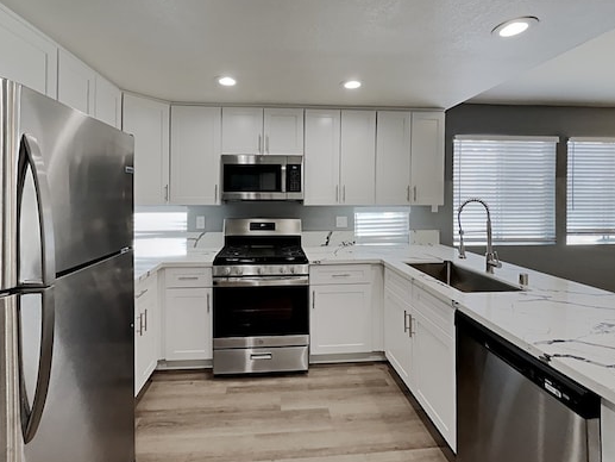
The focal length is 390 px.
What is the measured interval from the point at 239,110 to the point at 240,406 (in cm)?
248

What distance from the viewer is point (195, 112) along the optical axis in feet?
11.6

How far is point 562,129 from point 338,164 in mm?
2539

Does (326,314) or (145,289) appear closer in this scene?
(145,289)

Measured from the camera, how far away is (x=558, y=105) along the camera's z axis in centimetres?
431

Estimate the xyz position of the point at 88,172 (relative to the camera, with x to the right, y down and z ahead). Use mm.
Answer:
(-769, -206, 1351)

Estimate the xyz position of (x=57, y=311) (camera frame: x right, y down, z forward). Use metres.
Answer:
(-0.75, 0.24, 1.15)

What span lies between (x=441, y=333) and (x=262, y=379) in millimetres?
1583

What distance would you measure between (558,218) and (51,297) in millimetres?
4730

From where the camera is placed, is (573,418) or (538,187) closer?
(573,418)

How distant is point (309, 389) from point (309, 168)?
6.30 ft

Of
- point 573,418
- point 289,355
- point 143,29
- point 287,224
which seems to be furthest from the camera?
point 287,224

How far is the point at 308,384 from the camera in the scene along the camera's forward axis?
9.82 ft

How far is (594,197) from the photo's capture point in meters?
4.42

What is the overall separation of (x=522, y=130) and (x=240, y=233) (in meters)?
3.15

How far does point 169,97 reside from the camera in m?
3.33

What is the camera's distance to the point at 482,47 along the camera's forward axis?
2330 mm

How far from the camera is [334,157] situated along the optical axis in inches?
146

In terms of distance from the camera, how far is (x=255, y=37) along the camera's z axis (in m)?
2.15

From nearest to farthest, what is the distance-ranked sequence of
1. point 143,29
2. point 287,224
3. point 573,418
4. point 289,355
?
point 573,418, point 143,29, point 289,355, point 287,224

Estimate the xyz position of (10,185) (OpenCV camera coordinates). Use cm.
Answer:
(-74, -11, 95)

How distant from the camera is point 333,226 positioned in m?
4.01

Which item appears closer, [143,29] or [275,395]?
[143,29]
